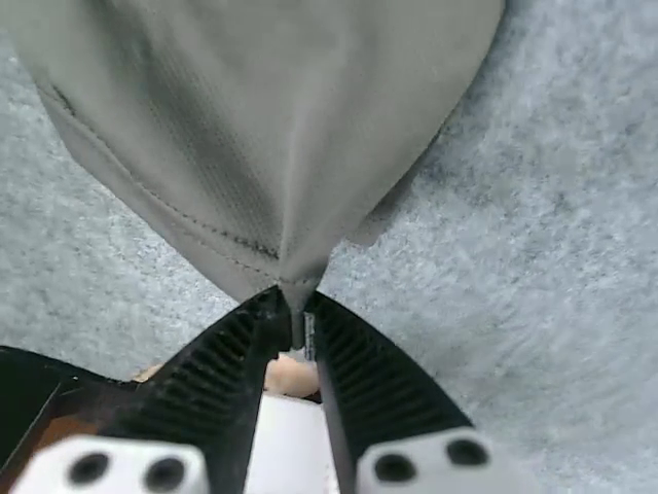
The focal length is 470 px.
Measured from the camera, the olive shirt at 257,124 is 14.6 centimetres away.
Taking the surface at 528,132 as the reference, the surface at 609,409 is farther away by 6.9 centimetres.
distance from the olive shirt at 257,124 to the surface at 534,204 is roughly 9.6 centimetres
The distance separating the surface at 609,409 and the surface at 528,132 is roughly 14.7 centimetres.
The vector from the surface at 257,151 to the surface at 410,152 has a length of 4.8 centimetres.
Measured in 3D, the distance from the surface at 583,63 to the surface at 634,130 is 2.8 centimetres.
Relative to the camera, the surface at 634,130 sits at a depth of 14.3 centimetres.
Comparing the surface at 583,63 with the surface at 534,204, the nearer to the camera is the surface at 583,63.
